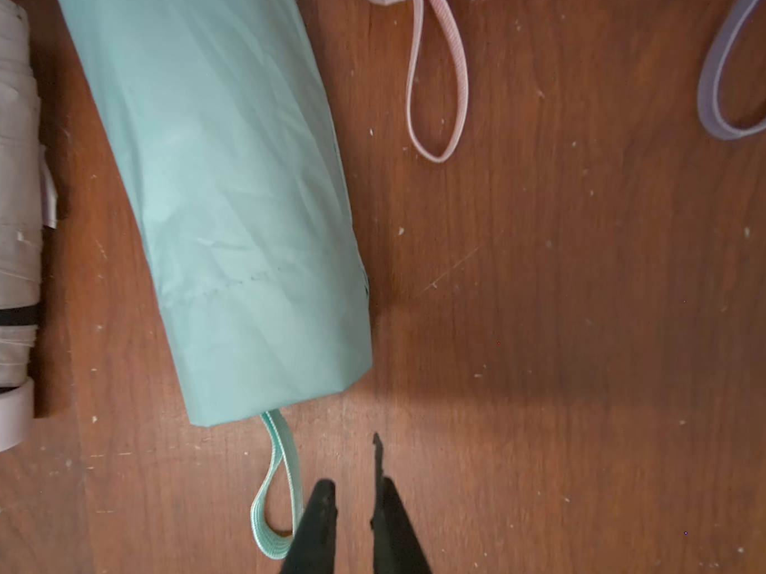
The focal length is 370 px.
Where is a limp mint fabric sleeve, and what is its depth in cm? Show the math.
Pixel: (188, 34)
Edges: (128, 196), (334, 131)
Size in the image = sqrt((334 - 128)^2 + (196 - 131)^2) = 216 px
Physical size: about 6.7 cm
Depth = focal length * physical size / size in the image = 370 * 6.7 / 216 = 11.5 cm
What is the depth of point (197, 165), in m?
0.11
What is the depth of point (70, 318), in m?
0.16
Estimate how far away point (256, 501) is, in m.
0.16
